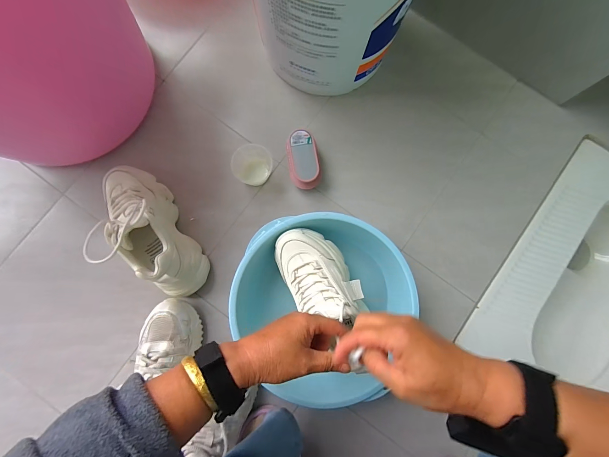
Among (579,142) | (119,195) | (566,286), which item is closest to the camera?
(119,195)

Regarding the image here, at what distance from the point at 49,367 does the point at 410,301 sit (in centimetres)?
63.7

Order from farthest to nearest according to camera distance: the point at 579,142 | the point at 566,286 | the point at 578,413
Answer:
the point at 566,286
the point at 579,142
the point at 578,413

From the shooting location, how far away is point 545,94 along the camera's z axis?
58.4cm

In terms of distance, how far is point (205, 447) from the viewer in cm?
38.3

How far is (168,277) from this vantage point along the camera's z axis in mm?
422

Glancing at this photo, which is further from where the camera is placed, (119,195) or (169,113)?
(169,113)

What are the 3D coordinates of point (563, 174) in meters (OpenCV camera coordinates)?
(0.529, -0.111, 0.565)

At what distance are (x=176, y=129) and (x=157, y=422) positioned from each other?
0.527 metres

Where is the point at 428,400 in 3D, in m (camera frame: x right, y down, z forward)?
(0.102, 0.142, 0.227)

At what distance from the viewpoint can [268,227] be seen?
0.459 m

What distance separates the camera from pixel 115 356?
499 mm

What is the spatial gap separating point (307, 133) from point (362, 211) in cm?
18.9

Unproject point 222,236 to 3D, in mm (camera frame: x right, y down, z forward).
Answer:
(-160, 15, 538)

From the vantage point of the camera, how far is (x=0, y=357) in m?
0.496

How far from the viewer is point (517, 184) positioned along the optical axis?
1.852 feet

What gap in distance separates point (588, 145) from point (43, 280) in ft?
3.650

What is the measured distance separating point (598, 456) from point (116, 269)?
0.658 metres

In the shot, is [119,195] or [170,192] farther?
[170,192]

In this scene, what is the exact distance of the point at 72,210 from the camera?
53.4 centimetres

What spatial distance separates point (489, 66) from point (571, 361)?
66.9cm

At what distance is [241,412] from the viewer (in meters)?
0.446

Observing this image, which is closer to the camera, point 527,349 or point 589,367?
point 527,349
